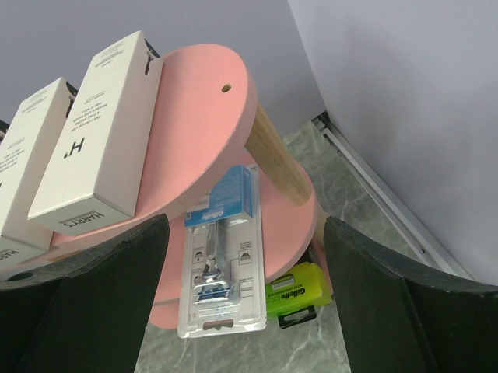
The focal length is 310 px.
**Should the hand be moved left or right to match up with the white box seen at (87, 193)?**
left

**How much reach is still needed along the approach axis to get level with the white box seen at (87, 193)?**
22 millimeters

